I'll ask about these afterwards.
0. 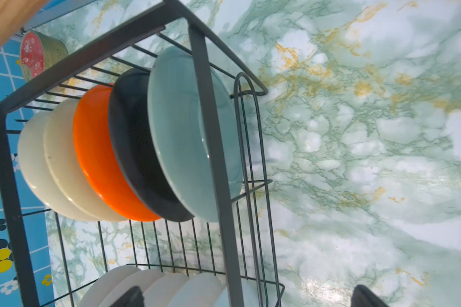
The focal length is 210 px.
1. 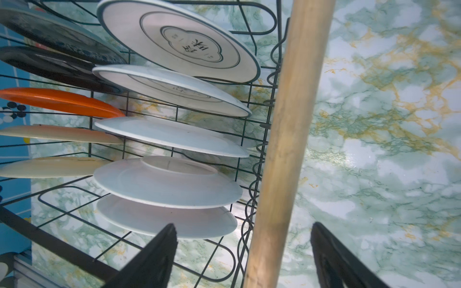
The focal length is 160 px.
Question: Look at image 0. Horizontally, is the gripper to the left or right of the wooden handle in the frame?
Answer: Right.

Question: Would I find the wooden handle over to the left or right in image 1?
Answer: Right.

